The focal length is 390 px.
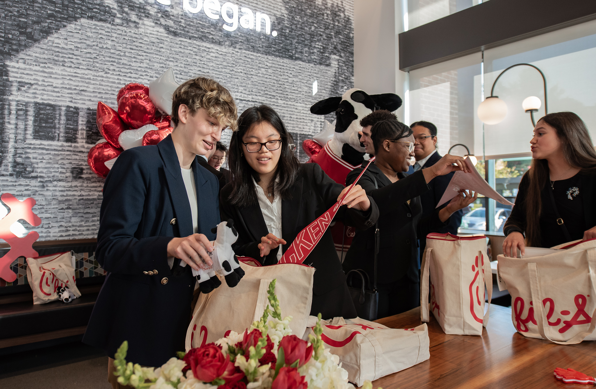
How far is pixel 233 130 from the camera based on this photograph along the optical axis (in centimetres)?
144

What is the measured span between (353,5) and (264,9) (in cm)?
166

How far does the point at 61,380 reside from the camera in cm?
296

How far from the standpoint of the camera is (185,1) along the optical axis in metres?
4.19

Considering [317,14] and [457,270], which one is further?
[317,14]

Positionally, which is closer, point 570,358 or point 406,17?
point 570,358

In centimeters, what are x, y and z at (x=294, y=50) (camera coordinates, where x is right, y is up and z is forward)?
(-4, 191, 509)

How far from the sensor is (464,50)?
4.59 m

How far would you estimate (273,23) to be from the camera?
4.90 metres

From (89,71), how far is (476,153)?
440 cm

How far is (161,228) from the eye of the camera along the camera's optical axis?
1.22 metres

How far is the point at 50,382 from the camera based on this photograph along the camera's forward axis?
114 inches

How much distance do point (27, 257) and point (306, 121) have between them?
341cm

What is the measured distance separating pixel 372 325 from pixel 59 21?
3.82 metres

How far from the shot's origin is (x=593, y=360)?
1.12 m

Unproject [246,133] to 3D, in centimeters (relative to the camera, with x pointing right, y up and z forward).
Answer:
(-20, 24, 149)

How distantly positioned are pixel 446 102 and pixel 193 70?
10.4 feet

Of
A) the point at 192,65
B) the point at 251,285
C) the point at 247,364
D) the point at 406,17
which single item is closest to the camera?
the point at 247,364

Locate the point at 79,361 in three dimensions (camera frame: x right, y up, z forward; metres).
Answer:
(-1.86, -1.43, 3.29)

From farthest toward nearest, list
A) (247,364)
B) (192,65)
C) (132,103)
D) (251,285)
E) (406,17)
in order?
(406,17) > (192,65) > (132,103) > (251,285) > (247,364)

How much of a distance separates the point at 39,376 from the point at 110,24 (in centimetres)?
315

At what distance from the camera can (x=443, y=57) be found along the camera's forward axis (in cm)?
482
